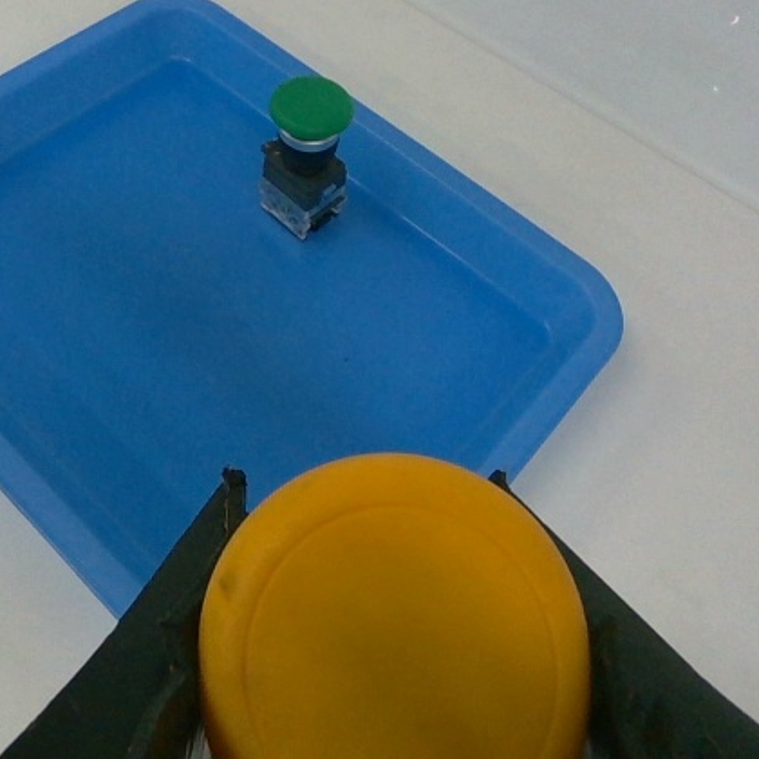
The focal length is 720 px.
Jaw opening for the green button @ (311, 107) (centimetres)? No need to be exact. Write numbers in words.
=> four centimetres
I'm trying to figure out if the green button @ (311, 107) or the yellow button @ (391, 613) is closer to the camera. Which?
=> the yellow button
